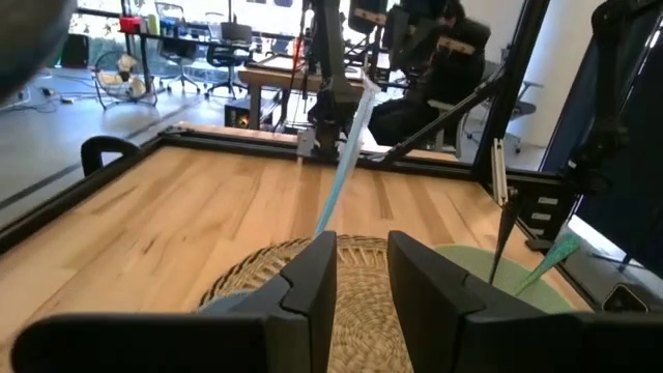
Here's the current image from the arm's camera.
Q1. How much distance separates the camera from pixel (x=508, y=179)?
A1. About 0.764 metres from the camera.

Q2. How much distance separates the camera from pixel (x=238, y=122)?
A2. About 2.595 metres from the camera.

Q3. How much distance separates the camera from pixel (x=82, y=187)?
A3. About 0.521 metres from the camera.

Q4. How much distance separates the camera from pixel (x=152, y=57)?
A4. About 4.111 metres from the camera.

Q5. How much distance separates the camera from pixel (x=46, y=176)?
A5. About 2.222 metres from the camera.

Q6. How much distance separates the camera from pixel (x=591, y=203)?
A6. About 2.426 metres from the camera.

